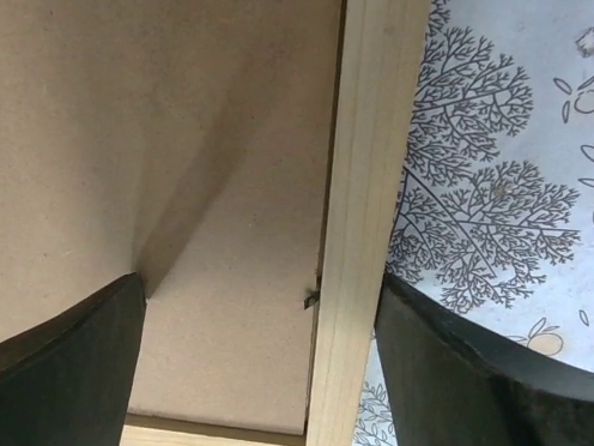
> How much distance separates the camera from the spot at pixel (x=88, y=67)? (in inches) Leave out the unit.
4.6
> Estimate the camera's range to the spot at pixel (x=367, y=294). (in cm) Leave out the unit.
13.8
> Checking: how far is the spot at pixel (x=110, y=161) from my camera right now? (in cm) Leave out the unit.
12.9
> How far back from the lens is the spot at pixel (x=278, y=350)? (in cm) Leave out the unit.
16.0
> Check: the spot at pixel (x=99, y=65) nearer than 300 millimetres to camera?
yep
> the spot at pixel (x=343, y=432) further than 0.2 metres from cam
nope
